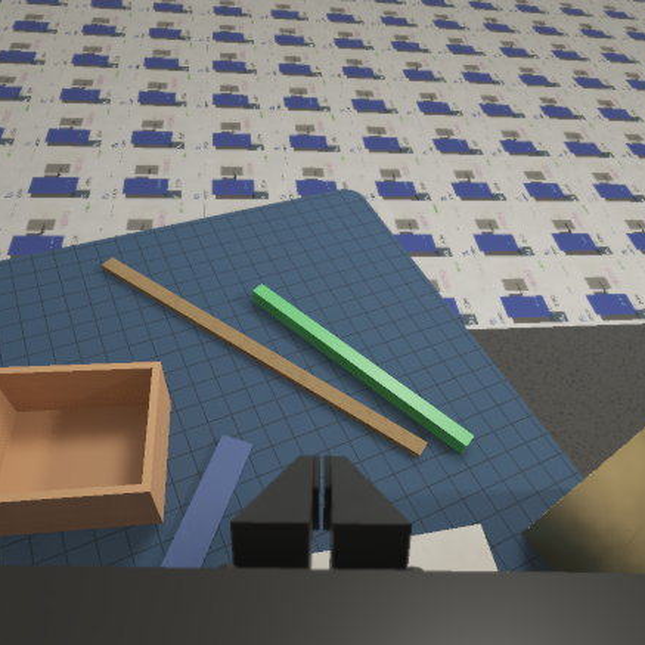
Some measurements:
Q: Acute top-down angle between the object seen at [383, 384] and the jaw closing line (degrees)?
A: 40
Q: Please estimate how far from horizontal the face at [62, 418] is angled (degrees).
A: 1
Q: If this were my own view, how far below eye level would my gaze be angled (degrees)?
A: 49
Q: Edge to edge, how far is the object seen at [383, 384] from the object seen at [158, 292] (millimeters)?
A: 10
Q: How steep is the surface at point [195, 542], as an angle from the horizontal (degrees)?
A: 0
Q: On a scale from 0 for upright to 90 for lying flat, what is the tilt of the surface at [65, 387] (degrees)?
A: 0
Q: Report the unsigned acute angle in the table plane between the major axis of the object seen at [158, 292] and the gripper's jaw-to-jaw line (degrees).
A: 32
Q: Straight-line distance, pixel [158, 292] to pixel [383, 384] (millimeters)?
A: 164
